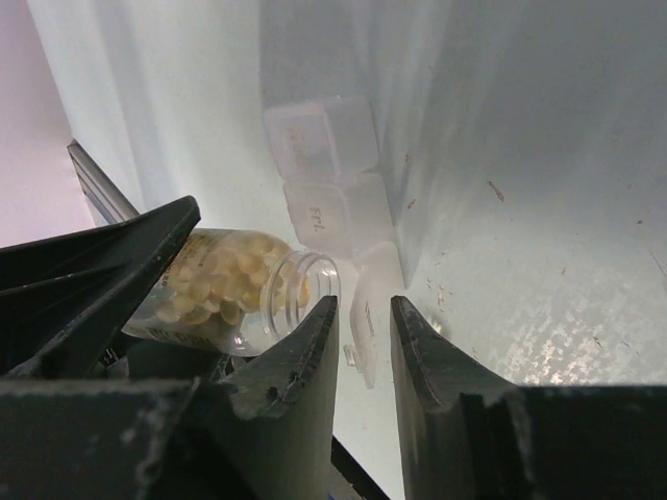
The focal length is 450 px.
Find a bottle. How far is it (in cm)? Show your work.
Pixel: (235, 294)
Edge pixels: (223, 351), (246, 231)
Span in the image = √((246 − 223)² + (351 − 231)²) = 122 px
Actual span ≈ 4.8 cm
Distance from the camera = focal length × actual span ÷ span in the image = 450 × 4.8 ÷ 122 = 17.7 cm
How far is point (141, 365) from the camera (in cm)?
20.4
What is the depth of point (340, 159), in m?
0.15
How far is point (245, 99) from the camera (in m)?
0.22
